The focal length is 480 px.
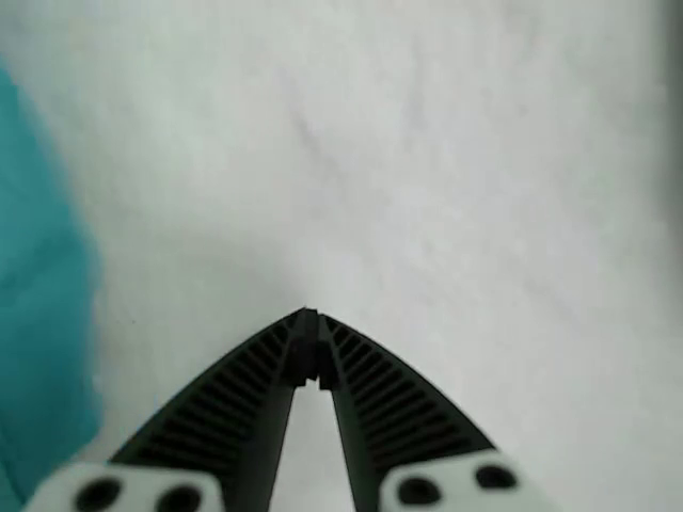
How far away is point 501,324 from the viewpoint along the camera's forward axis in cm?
13.3

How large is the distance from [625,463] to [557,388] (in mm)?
29

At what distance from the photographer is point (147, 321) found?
0.142 m

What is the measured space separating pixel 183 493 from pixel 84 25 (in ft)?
0.413

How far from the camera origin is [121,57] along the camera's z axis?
13.4 centimetres

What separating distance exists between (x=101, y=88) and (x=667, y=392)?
0.177 metres

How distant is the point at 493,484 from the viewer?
0.077 meters

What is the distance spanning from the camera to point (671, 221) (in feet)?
0.410

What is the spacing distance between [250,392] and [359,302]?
4.8cm

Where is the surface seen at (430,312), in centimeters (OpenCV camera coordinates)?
(2.5, 1.6, 13.4)

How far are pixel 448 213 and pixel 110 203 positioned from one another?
0.096 meters

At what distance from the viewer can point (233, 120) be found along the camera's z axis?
0.133 meters

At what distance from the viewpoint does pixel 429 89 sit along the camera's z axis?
126 millimetres

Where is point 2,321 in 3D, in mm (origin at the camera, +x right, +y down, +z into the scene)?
(-82, 16, 117)

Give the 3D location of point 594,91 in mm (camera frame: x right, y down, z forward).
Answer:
(64, -42, 123)

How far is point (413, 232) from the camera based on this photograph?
0.432 ft

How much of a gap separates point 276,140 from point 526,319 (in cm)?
8.4

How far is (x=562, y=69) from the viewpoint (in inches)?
4.83
